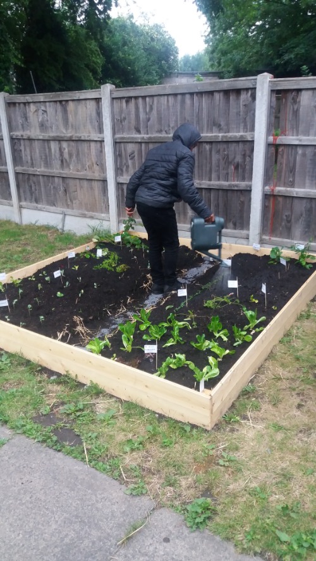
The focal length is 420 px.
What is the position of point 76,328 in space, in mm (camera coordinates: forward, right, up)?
(3848, -752, -441)

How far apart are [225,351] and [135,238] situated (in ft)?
9.73

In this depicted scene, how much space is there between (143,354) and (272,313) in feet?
4.20

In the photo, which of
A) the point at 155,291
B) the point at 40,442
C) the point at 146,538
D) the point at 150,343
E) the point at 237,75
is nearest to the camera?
the point at 146,538

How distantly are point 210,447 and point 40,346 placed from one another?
1.67m

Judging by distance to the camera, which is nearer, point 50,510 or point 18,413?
point 50,510

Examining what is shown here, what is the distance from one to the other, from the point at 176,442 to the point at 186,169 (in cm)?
255

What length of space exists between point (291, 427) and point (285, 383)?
503mm

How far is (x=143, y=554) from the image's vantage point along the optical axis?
199 cm

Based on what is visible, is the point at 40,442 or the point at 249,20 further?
the point at 249,20

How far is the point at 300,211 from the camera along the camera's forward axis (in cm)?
503

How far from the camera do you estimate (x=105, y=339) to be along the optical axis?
11.3 ft

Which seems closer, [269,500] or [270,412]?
[269,500]

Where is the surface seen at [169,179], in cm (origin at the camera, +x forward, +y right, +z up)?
(422, 12, 102)

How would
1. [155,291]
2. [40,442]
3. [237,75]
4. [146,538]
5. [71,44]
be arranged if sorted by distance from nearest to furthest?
1. [146,538]
2. [40,442]
3. [155,291]
4. [71,44]
5. [237,75]

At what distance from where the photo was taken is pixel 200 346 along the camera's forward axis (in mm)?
3240

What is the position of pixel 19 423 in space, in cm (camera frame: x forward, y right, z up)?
(289, -96, -99)

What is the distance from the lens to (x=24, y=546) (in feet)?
6.77

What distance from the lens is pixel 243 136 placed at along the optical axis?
198 inches

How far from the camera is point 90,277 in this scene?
15.6 feet

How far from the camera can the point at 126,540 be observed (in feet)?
6.77

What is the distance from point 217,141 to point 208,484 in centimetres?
413

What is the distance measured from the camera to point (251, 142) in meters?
5.02
